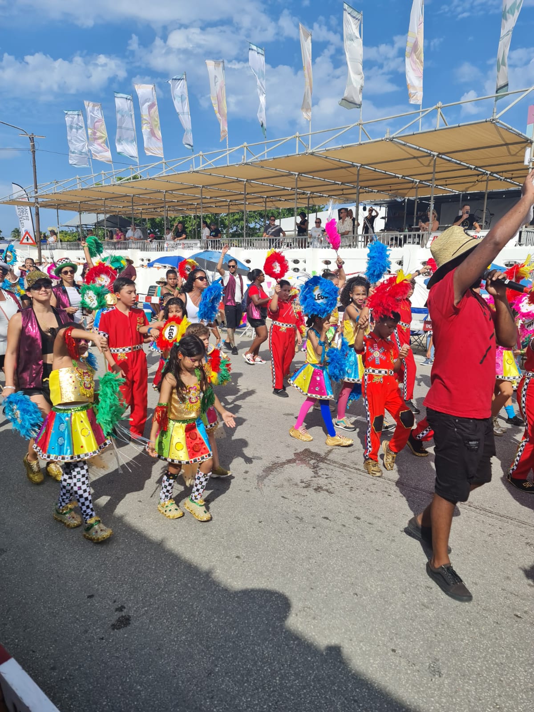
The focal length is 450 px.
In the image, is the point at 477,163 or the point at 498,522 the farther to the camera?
the point at 477,163

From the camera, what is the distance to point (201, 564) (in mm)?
3059

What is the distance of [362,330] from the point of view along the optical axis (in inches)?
164

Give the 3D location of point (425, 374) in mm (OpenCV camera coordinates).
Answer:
(2981, 339, 8539)

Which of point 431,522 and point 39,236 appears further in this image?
point 39,236

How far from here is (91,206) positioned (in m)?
33.1

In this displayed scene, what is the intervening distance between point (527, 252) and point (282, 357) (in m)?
7.38

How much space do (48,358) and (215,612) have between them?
2737mm

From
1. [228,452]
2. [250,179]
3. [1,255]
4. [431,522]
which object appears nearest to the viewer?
[431,522]

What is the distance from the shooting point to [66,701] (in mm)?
2092

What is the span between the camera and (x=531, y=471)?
457cm

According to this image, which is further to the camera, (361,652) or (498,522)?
(498,522)

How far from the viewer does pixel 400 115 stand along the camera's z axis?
11.4m

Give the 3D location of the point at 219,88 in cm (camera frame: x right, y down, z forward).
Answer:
(-205, -1153, 1961)

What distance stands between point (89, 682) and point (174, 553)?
1.04m

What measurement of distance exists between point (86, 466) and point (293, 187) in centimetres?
1920

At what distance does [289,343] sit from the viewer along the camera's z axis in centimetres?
700

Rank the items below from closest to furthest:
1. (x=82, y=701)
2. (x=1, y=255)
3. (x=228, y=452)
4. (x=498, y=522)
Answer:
(x=82, y=701), (x=498, y=522), (x=228, y=452), (x=1, y=255)

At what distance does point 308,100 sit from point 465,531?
51.0ft

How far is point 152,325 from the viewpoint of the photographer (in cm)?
498

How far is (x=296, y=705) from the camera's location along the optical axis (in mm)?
2062

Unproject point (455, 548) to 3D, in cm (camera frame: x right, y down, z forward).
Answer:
(136, 139, 328)

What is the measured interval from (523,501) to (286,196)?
2215cm
